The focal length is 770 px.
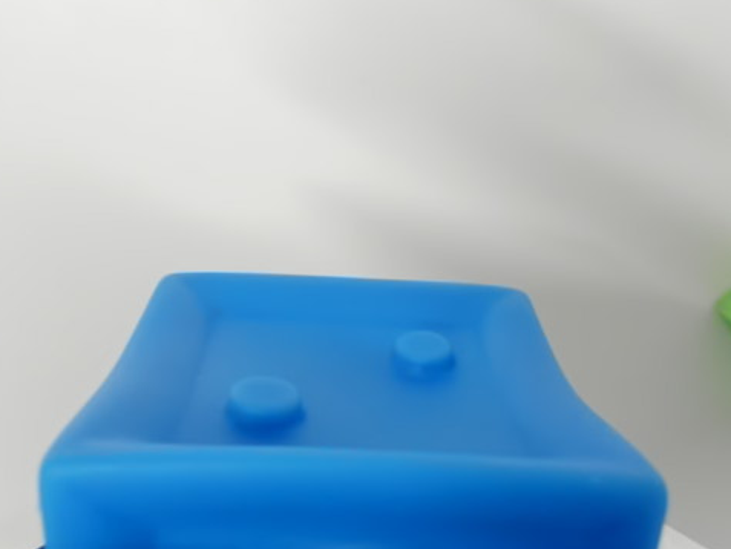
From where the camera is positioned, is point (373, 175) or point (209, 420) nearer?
point (209, 420)

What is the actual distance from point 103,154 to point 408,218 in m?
0.082

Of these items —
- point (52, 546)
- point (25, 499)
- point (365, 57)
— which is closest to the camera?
point (52, 546)

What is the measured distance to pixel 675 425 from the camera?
0.227m

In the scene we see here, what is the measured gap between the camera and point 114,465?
0.071 m

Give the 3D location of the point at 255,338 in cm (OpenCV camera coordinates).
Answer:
(-1.4, 0.8, 9.8)

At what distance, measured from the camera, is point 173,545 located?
7.3cm

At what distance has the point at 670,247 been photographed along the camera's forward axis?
0.693ft

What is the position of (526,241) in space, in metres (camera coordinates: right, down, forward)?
(0.043, -0.009, 0.210)

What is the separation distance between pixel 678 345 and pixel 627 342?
0.014 meters

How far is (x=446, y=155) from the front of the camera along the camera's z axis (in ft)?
0.666

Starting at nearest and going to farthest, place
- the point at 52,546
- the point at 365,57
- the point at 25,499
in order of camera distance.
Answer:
the point at 52,546, the point at 365,57, the point at 25,499

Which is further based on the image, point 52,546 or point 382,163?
point 382,163

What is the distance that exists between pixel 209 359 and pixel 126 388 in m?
0.012

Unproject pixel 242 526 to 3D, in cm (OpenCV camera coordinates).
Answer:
(-1.1, 2.3, 7.2)

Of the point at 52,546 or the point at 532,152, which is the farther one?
the point at 532,152

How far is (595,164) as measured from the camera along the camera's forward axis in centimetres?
20.4

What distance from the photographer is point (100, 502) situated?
0.234ft

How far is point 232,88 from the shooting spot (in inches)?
7.76

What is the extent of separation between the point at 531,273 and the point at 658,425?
6.1 centimetres

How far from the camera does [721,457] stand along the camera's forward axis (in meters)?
0.231

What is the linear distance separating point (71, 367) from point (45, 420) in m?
0.019
